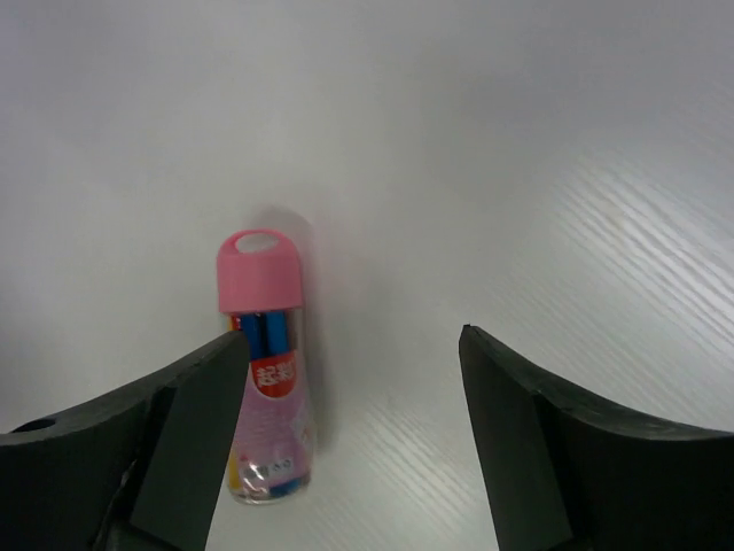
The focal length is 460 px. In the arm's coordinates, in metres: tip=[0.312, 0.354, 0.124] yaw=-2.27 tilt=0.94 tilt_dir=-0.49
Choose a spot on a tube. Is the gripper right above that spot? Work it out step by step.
Tube: pixel (265, 378)
Spot straight below the gripper: (406, 322)
Gap right in the picture: about -0.060 m
Gap up in the picture: about -0.024 m
Picture right, in the arm's axes = (cos(yaw), sin(yaw)) = (cos(-2.27), sin(-2.27)) = (-0.644, -0.765)
Picture up, in the arm's axes = (-sin(yaw), cos(yaw)) = (0.765, -0.644)
Move = gap right * picture right + gap up * picture up = -0.060 * (-0.644, -0.765) + (-0.024) * (0.765, -0.644) = (0.020, 0.061) m
Target = tip + move = (0.312, 0.354) + (0.020, 0.061) = (0.332, 0.415) m
Length of the move = sqrt(0.020^2 + 0.061^2) = 0.064 m
Lined up (within 0.02 m)? 0.064 >= 0.02, so no
